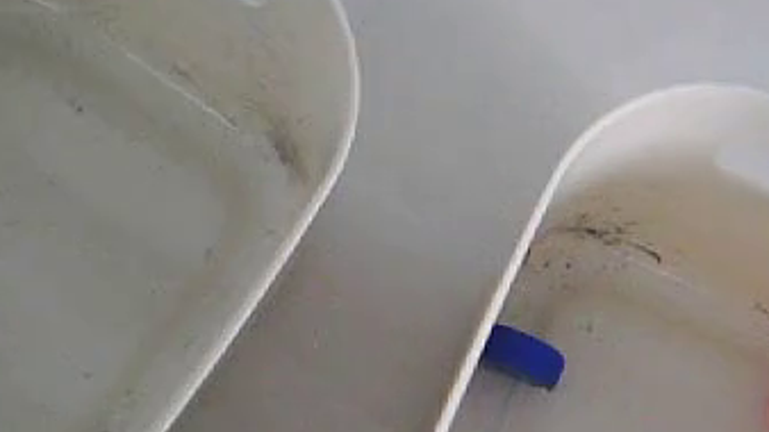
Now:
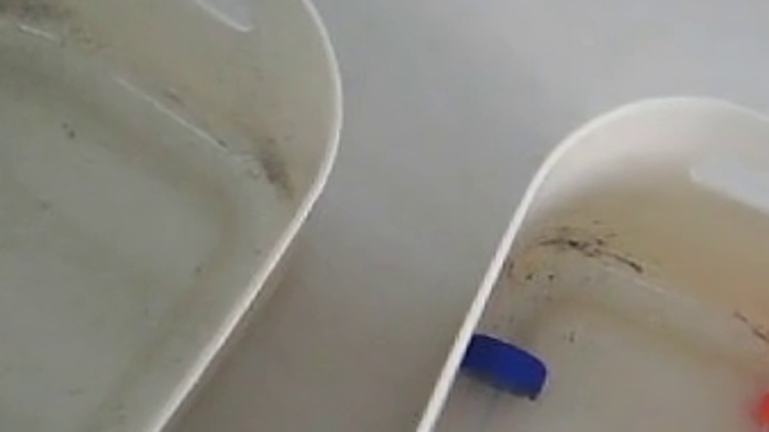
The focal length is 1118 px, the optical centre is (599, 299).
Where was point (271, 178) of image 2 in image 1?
[284, 160]
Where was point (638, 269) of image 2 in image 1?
[658, 259]
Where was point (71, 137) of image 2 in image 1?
[80, 114]
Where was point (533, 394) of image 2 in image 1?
[550, 385]
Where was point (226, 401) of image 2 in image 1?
[235, 387]
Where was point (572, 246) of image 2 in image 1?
[590, 234]
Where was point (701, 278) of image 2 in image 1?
[724, 268]
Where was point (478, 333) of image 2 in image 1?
[498, 321]
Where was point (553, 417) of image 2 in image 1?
[571, 408]
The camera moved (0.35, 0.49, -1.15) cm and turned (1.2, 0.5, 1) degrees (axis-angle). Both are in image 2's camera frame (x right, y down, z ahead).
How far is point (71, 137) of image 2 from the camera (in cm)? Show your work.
In image 1: (80, 114)
Lens distortion: small
With the camera's turn undone = (80, 114) rotated by (-1.2, -0.5, -1) degrees = (67, 146)
Shift in y = 146 - 137 = 9 px, too small to triangulate
Estimated depth ~ 40.6 cm
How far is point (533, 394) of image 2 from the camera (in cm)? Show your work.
In image 1: (550, 385)
Lens distortion: small
With the camera's turn undone = (550, 385) rotated by (-1.2, -0.5, -1) degrees = (542, 410)
Shift in y = 410 - 394 = 16 px
Pixels from centre = 410 - 299 = 111 px
Depth = (focal length * move down - pixels from centre * move ahead) / shift = (1118 * 0.49 - 111 * (-1.15)) / 16 = (547.82 - (-127.65)) / 16 = 675.47 / 16 = 42.2 cm
